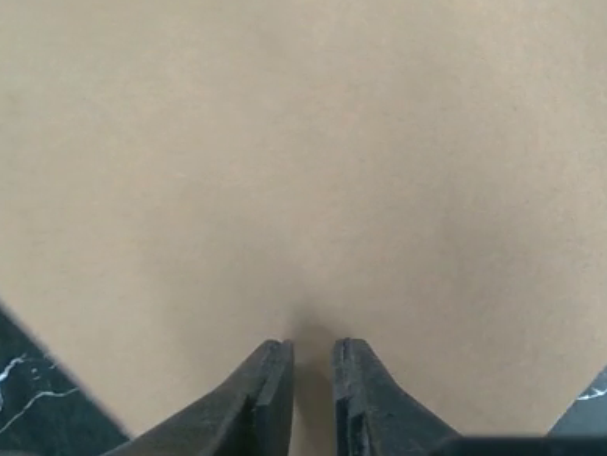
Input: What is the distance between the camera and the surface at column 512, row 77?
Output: Maybe 17.3 centimeters.
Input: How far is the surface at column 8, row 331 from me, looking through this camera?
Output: It's roughly 31.1 centimeters from the lens.
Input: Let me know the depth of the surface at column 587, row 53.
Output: Around 16.8 centimeters.
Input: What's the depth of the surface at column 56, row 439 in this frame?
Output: 30.6 centimeters.
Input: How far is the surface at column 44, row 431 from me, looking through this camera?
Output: 30.8 centimeters from the camera.
